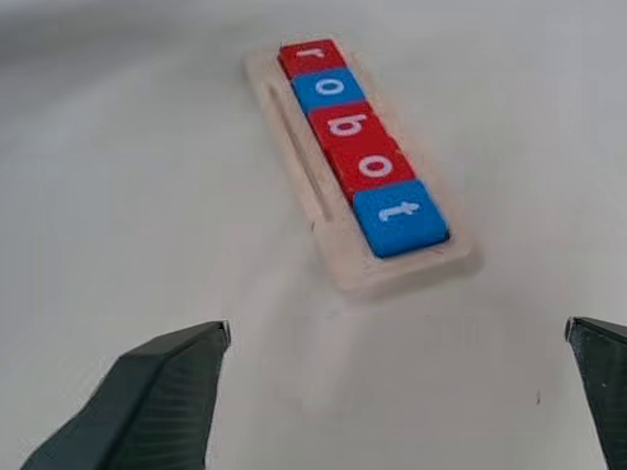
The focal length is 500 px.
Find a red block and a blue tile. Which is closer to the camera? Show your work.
Red block: at (316, 55), depth ≈ 25.9 cm
Blue tile: at (399, 216), depth ≈ 19.4 cm
Depths: 19.4 < 25.9
Closer: blue tile
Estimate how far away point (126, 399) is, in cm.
6.6
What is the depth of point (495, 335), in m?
0.17
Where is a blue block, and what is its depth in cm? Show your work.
Location: (334, 87)
Opposite edges: (298, 95), (356, 82)
Apparent span = √((356 - 298)² + (95 - 82)²) = 59 px
Physical span ≈ 2.9 cm
Depth = focal length · physical span / apparent span = 500 · 2.9 / 59 = 24.6 cm
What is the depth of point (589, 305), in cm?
17.9
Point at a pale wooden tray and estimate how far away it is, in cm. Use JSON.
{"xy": [362, 273], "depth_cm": 18.5}
